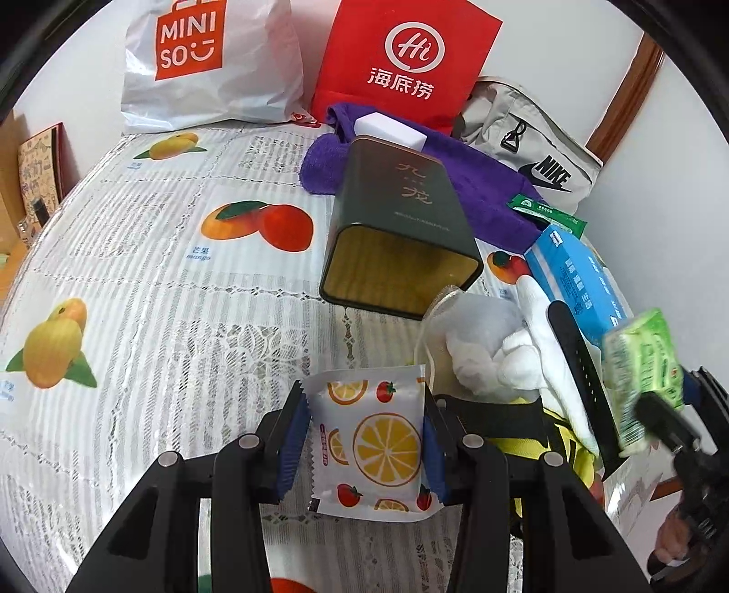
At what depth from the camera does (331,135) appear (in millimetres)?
209

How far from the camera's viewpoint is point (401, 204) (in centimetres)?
13.6

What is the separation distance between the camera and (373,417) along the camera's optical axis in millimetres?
97

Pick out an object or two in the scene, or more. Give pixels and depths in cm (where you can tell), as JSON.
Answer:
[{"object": "dark green tin", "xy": [401, 237], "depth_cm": 12.5}, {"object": "Nike bag", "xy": [533, 151], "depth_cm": 34.7}, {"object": "Miniso bag", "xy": [205, 64]}, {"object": "red paper bag", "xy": [406, 64]}, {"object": "white cloth", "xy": [497, 354], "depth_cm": 17.6}]

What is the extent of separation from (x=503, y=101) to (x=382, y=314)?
43.7 cm

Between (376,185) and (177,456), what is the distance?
152mm

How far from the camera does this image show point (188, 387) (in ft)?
0.378

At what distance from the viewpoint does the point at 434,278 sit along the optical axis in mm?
147

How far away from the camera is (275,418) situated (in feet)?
0.302

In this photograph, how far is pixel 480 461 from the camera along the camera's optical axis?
0.066 meters

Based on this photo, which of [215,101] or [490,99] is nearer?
[215,101]

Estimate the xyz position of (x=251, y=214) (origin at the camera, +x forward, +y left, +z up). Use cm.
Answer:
(19.0, 8.2, 7.7)

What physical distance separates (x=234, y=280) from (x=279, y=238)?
0.047 metres

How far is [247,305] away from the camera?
0.150 meters

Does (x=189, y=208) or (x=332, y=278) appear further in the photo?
(x=189, y=208)

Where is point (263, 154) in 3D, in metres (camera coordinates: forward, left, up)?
(0.243, 0.100, 0.168)

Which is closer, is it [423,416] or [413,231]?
[423,416]
